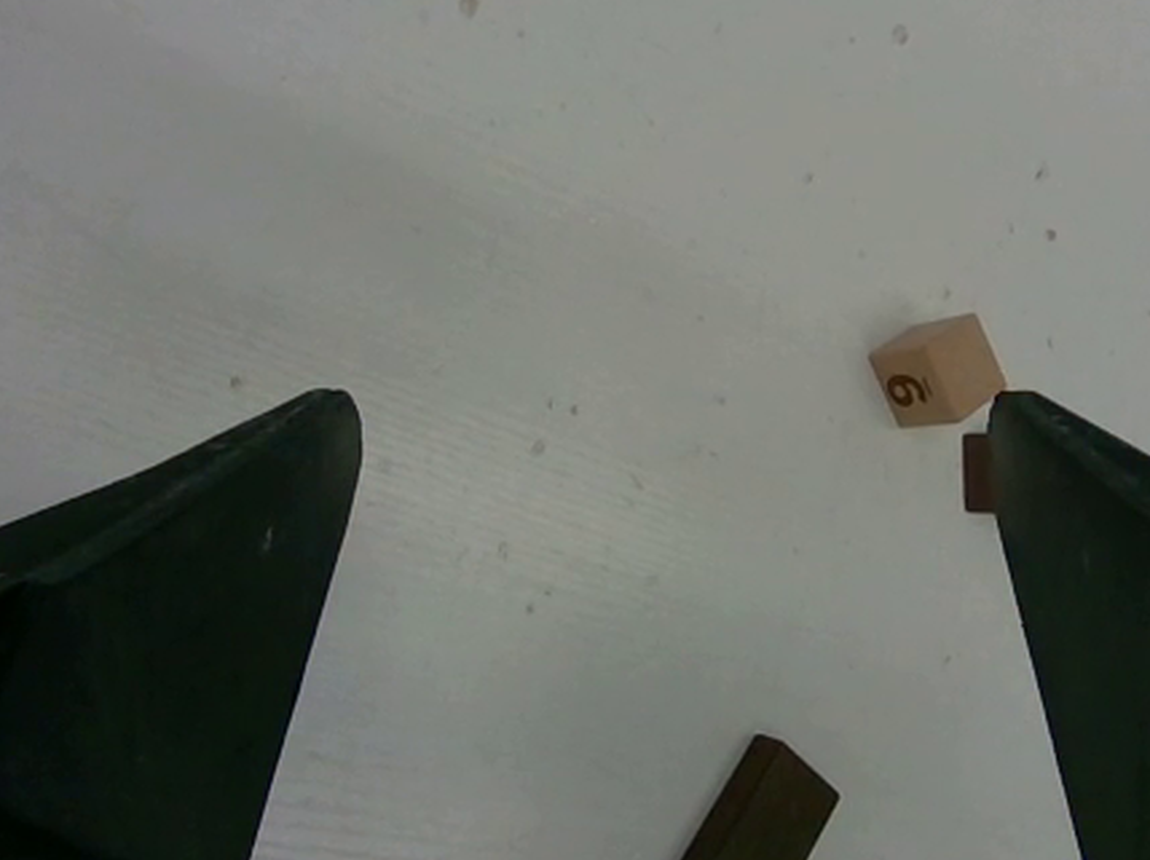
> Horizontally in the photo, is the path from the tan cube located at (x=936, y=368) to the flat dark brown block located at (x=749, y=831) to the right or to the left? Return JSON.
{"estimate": "left"}
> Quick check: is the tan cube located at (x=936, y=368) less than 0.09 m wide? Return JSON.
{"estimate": true}
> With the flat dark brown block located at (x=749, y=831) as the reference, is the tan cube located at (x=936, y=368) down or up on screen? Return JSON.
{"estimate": "up"}
